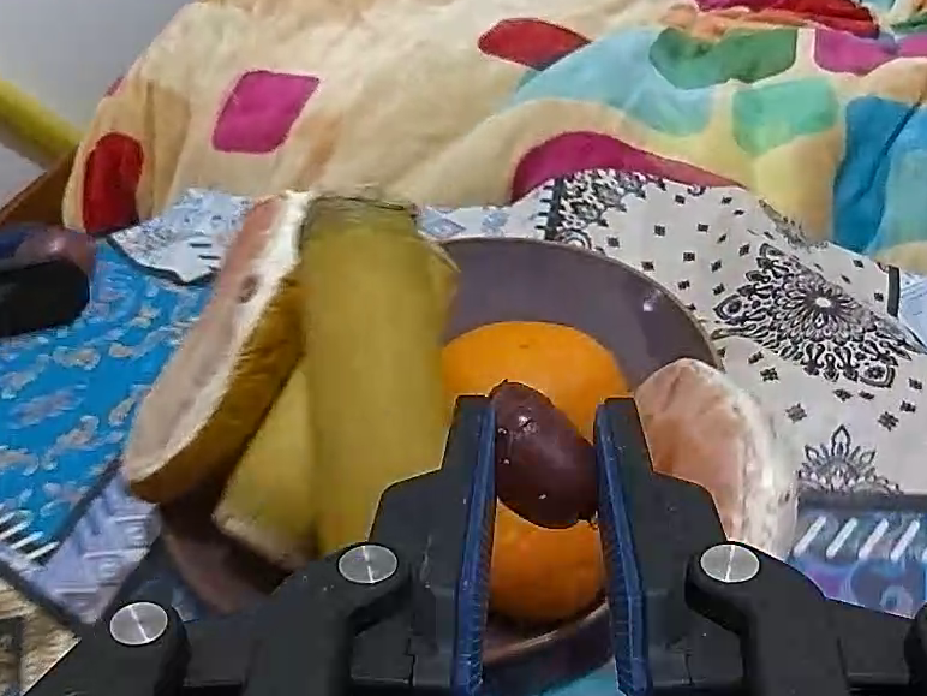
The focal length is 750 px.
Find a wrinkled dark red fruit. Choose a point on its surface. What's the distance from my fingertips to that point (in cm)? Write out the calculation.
Where the fingertips would meet: at (541, 448), depth ≈ 12.9 cm
Wrinkled dark red fruit: at (546, 463), depth ≈ 11.0 cm
Forward = object depth − fingertip depth = 11.0 − 12.9 = -1.9 cm
Right of the fingertips ≈ 0.1 cm
Down from the fingertips ≈ -0.3 cm
Straight-line distance = √(forward² + right² + down²) = √((-1.9)² + 0.1² + (-0.3)²) = 1.9 cm
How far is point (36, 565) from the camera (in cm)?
20.8
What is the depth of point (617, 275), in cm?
29.2
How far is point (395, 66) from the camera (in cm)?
57.9
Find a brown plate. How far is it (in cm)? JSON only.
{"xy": [507, 278], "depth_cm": 30.5}
